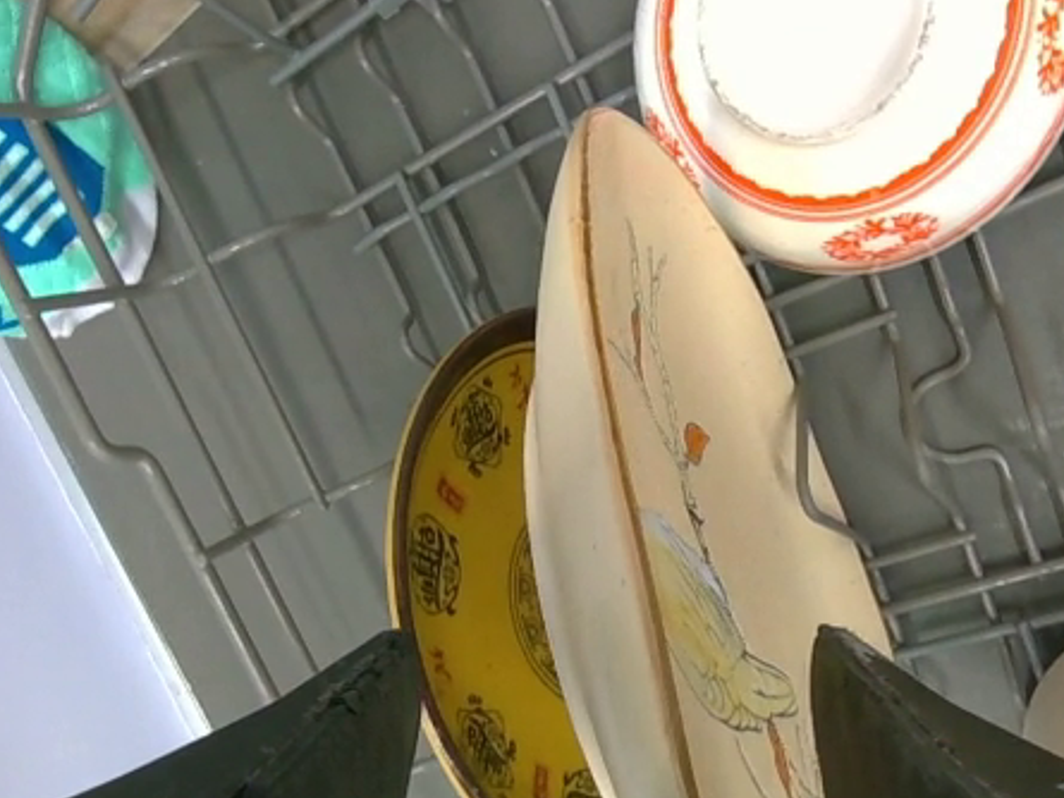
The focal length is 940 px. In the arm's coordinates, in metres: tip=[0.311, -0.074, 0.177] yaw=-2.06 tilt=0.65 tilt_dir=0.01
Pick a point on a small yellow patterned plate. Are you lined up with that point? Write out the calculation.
Small yellow patterned plate: pixel (469, 624)
Going straight down, the gripper lands at: (611, 649)
Error right in the picture: about -0.051 m
Error up in the picture: about -0.021 m (as if seen from straight overhead; perspective puts the point's pixel above the landing spot)
Picture right, in the arm's axes = (cos(yaw), sin(yaw)) = (cos(-2.06), sin(-2.06)) = (-0.470, -0.883)
Picture up, in the arm's axes = (-sin(yaw), cos(yaw)) = (0.883, -0.470)
Move = error right * picture right + error up * picture up = -0.051 * (-0.470, -0.883) + (-0.021) * (0.883, -0.470) = (0.005, 0.055) m
Goal = tip + move = (0.311, -0.074) + (0.005, 0.055) = (0.316, -0.019) m
Distance to move = sqrt(0.005^2 + 0.055^2) = 0.055 m
Lined up (within 0.02 m)? 0.055 >= 0.02, so no
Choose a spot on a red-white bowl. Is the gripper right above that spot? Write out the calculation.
Red-white bowl: pixel (854, 99)
Going straight down, the gripper lands at: (611, 649)
Error right in the picture: about 0.021 m
Error up in the picture: about 0.090 m
Picture right, in the arm's axes = (cos(yaw), sin(yaw)) = (cos(-2.06), sin(-2.06)) = (-0.470, -0.883)
Picture up, in the arm's axes = (-sin(yaw), cos(yaw)) = (0.883, -0.470)
Move = error right * picture right + error up * picture up = 0.021 * (-0.470, -0.883) + 0.090 * (0.883, -0.470) = (0.070, -0.061) m
Goal = tip + move = (0.311, -0.074) + (0.070, -0.061) = (0.381, -0.135) m
Distance to move = sqrt(0.070^2 + (-0.061)^2) = 0.093 m
Lined up (within 0.02 m)? 0.093 >= 0.02, so no
